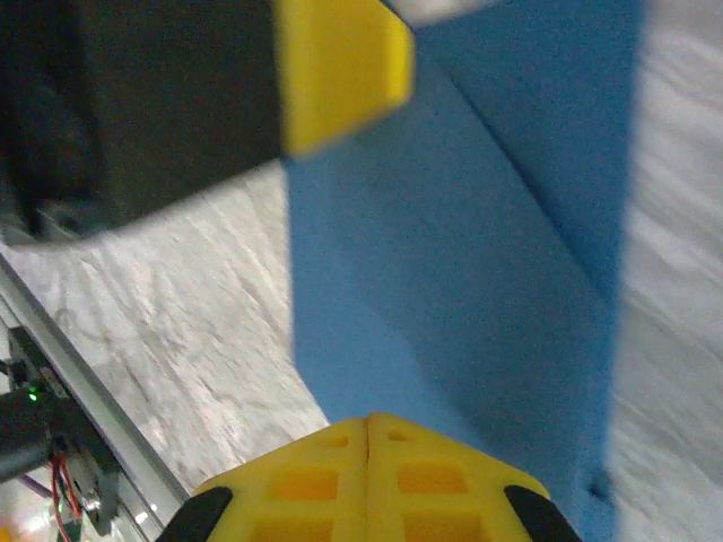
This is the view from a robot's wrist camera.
The actual distance between the spot at 380,391 and the spot at 390,228 is close to 47 mm.
The spot at 539,255 is at a depth of 91 mm.
The spot at 339,25 lies at roughly 78 mm from the camera.
In the comparison between the spot at 244,401 and the spot at 380,391, the closer to the camera is the spot at 380,391.
The spot at 580,312 appears at a camera distance of 87 mm.
The spot at 310,25 is at a depth of 73 mm.
